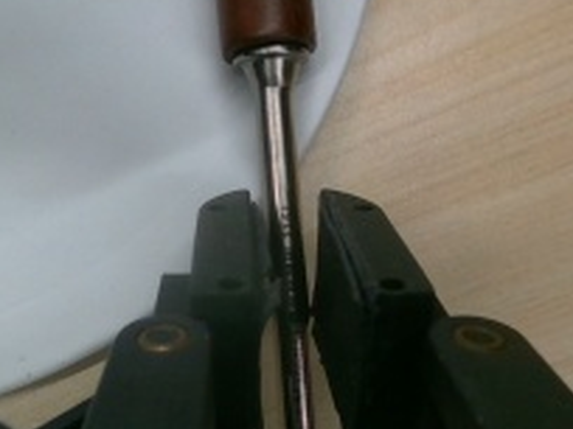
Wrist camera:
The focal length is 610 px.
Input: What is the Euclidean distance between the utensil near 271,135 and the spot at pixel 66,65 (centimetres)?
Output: 4.6
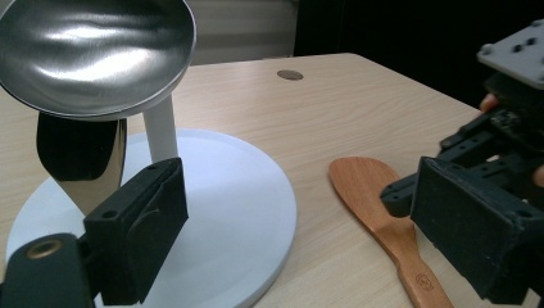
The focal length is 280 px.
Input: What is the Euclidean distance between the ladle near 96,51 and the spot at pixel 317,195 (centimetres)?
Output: 20.7
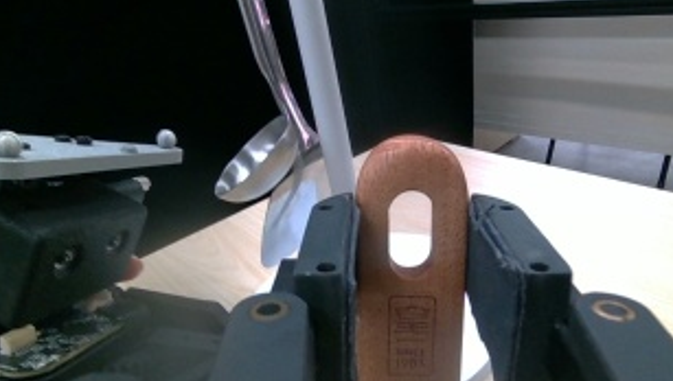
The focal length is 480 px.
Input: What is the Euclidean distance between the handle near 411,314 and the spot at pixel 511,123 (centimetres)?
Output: 174.6
